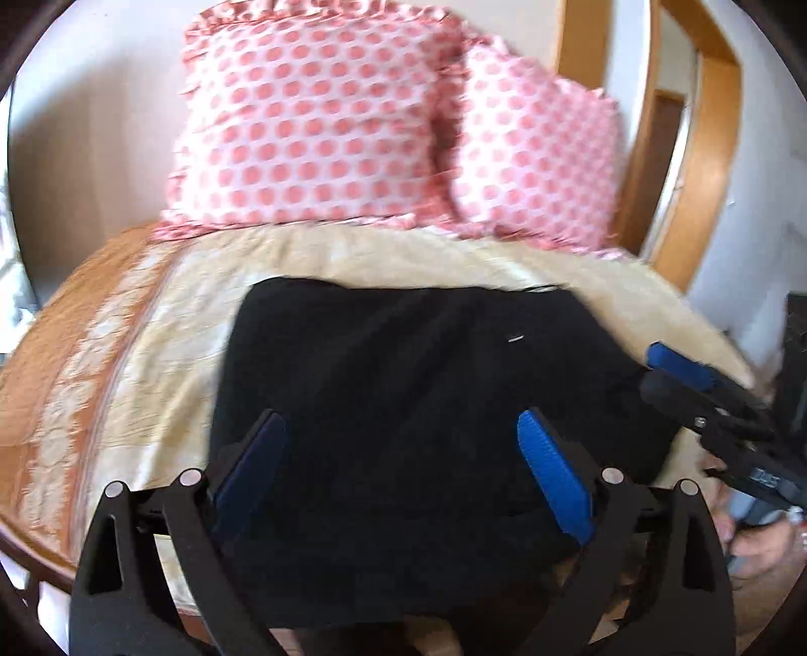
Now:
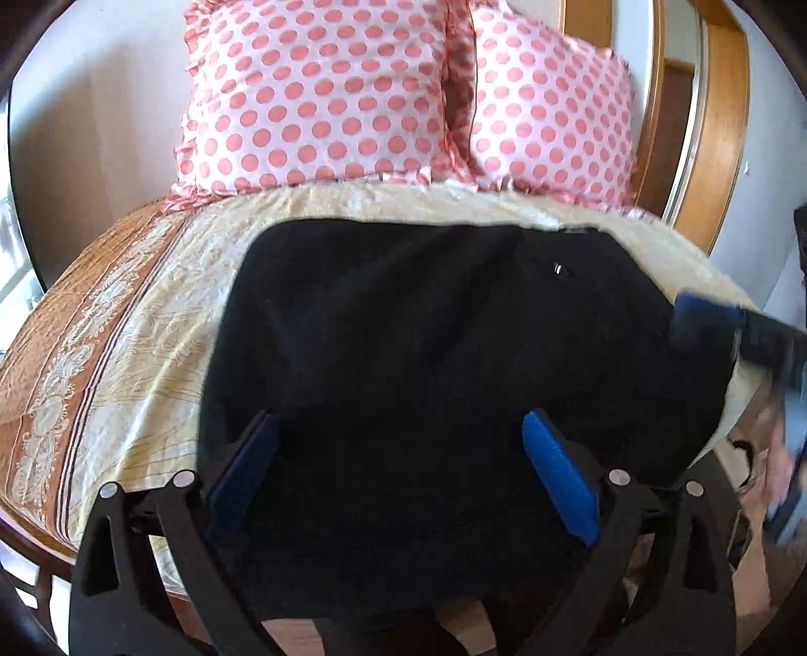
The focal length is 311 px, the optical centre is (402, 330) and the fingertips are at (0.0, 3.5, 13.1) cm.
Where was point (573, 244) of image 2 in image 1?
[536, 304]
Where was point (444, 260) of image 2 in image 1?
[417, 321]
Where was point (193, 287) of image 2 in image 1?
[188, 335]
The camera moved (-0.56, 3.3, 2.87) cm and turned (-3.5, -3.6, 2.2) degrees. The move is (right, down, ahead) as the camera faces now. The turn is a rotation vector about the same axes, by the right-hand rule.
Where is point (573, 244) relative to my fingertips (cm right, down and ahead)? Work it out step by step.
Match in image 1: (536, 304)
Lens distortion: too large to triangulate
Depth by eye ≈ 22.8 cm
Right of the camera ≈ 14.5 cm
Down from the camera ≈ -7.3 cm
Offset = (right, down, depth) − fingertips = (14.5, -7.3, 22.8) − (0.0, 3.5, 13.1) = (14.5, -10.8, 9.7) cm
Is that point where the fingertips would close? no
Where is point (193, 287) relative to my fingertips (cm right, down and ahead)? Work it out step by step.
Match in image 1: (188, 335)
Lens distortion: too large to triangulate
Depth by eye ≈ 21.2 cm
Right of the camera ≈ -17.2 cm
Down from the camera ≈ -3.5 cm
Offset = (right, down, depth) − fingertips = (-17.2, -3.5, 21.2) − (0.0, 3.5, 13.1) = (-17.2, -7.0, 8.1) cm
Is that point where the fingertips would close? no
